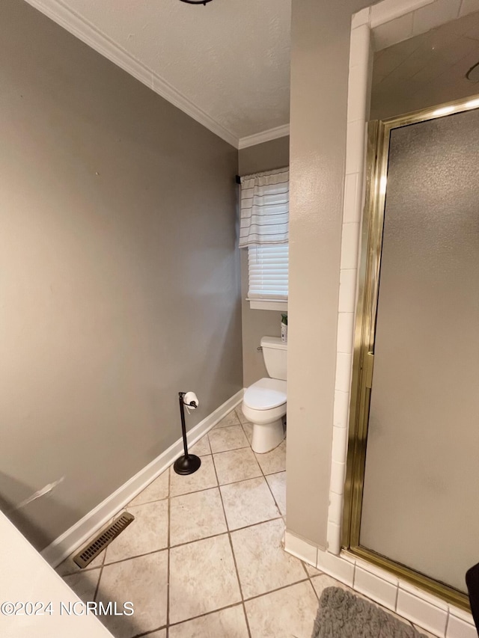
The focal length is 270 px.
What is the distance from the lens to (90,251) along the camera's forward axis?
136 cm

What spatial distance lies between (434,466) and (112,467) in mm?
1608

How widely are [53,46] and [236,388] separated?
8.30 feet

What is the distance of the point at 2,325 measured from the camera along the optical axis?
1.09 m

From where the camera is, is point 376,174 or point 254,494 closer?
point 376,174

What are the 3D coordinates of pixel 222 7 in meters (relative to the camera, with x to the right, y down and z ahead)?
(-0.07, -1.34, 1.15)

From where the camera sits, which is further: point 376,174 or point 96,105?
point 96,105

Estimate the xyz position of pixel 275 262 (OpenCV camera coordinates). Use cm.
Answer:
(32, -50, 235)

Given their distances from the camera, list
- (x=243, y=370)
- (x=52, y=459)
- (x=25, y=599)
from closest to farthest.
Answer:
1. (x=25, y=599)
2. (x=52, y=459)
3. (x=243, y=370)

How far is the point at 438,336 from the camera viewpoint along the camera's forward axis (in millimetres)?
946

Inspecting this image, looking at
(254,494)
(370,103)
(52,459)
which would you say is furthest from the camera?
(254,494)

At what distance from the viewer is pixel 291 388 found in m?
1.17

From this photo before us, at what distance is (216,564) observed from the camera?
129cm

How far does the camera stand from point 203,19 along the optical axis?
1202 mm

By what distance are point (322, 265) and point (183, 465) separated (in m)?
1.66

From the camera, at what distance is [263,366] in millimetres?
2605

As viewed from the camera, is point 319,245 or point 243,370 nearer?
point 319,245

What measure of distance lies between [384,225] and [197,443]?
1.99m

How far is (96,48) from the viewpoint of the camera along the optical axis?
1283 millimetres

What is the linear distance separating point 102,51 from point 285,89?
40.8 inches

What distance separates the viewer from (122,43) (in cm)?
131

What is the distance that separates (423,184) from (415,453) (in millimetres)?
991

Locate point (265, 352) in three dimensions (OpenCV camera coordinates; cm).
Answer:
(23, 30, 237)
